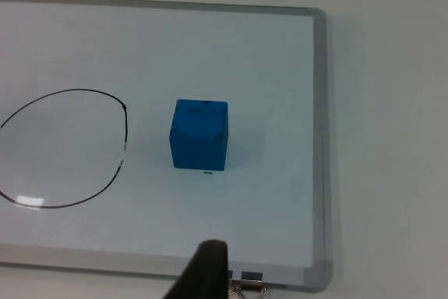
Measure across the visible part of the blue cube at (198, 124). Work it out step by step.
Physical size ≈ 6.8 cm
Opposite edges: (197, 169), (200, 100)
Size in pixels = sqrt((200 - 197)^2 + (169 - 100)^2) = 69 px
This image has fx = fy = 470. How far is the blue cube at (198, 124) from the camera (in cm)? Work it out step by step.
Depth = focal length * physical size / size in pixels = 470 * 6.8 / 69 = 46.3 cm
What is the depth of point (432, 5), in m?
0.641
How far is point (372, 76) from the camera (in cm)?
55.6
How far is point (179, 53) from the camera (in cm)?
57.9
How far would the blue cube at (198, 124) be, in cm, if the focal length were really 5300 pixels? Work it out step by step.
Depth = focal length * physical size / size in pixels = 5300 * 6.8 / 69 = 522.3 cm
